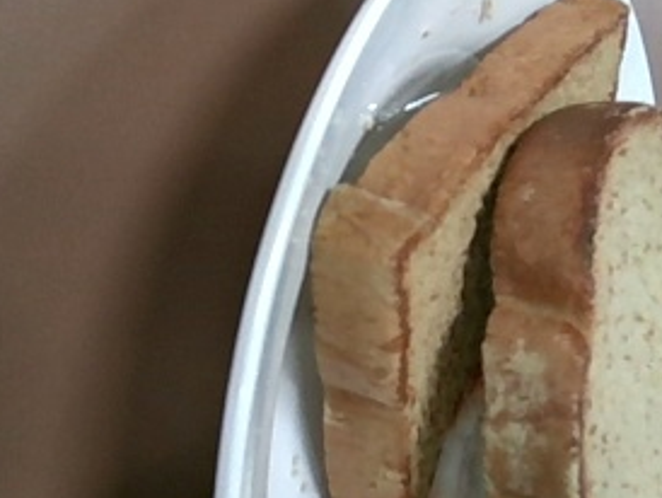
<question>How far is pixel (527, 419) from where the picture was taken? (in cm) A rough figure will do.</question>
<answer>Pixel (527, 419) sits about 16cm away.</answer>
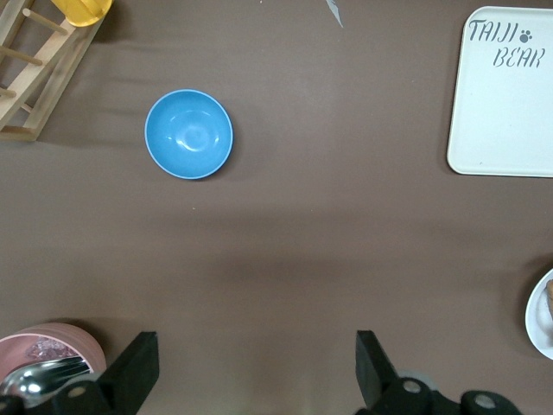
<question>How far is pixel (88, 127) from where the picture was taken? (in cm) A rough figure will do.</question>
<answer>Pixel (88, 127) sits about 56cm away.</answer>
